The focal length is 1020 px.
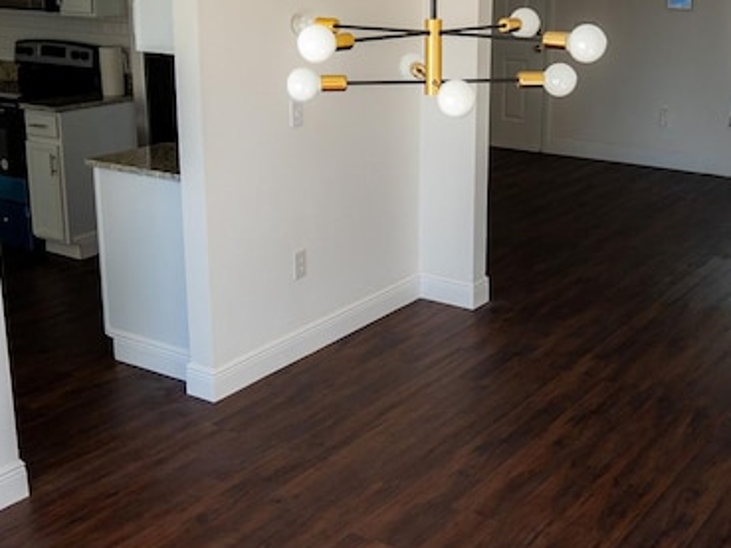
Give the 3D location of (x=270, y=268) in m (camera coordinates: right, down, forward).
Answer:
(-0.39, -0.03, 4.27)

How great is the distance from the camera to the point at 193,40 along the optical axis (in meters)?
3.67

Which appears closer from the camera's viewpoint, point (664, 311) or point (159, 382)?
point (159, 382)

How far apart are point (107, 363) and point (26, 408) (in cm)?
51

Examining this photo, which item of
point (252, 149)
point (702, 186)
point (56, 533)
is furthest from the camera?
point (702, 186)

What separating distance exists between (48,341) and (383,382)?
61.9 inches

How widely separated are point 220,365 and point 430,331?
1.15 meters

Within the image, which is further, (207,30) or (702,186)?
(702,186)

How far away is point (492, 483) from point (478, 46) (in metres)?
2.20

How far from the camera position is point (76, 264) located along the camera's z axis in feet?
18.9

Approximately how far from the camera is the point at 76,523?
3.28 meters

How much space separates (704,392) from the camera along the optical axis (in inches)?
163

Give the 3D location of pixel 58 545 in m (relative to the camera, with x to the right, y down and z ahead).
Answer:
(-0.92, 0.81, 3.17)

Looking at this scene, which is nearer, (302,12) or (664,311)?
(302,12)

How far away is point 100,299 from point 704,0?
514 cm

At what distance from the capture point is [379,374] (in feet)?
14.3

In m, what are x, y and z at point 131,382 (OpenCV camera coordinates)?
(-0.96, 0.45, 4.31)

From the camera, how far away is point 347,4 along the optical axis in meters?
4.32

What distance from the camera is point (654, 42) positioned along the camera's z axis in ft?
26.1

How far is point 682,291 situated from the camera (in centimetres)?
534

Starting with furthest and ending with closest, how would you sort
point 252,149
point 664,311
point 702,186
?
point 702,186, point 664,311, point 252,149

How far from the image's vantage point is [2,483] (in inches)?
132

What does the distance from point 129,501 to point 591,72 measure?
20.0 feet
